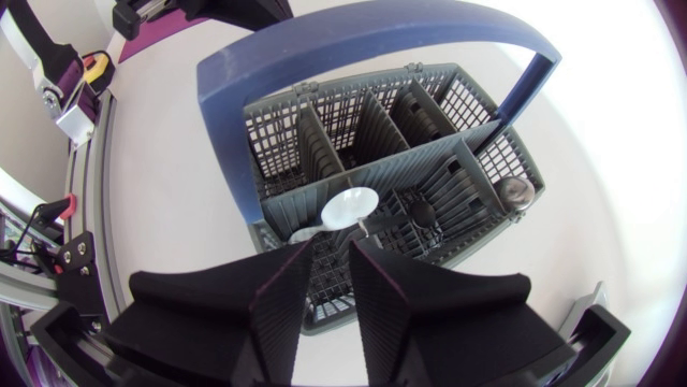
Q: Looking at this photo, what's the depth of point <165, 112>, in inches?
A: Roughly 12in
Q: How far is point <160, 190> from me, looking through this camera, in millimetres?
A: Roughly 246mm
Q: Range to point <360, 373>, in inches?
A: Roughly 7in
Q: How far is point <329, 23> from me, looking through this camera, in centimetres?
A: Roughly 6cm
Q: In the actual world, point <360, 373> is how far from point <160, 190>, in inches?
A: Roughly 12in
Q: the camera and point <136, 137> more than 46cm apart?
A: No
